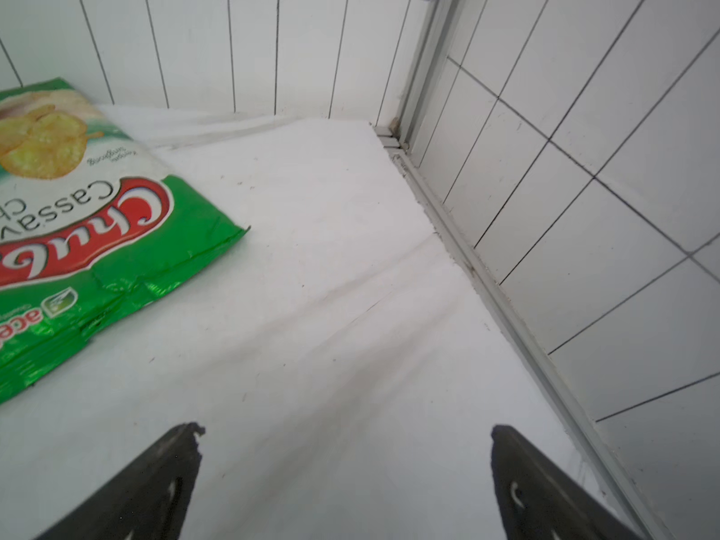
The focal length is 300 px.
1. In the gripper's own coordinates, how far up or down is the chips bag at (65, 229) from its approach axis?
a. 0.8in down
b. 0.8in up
b
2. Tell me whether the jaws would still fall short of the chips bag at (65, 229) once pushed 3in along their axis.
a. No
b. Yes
b
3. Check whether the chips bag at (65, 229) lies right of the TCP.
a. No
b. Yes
a
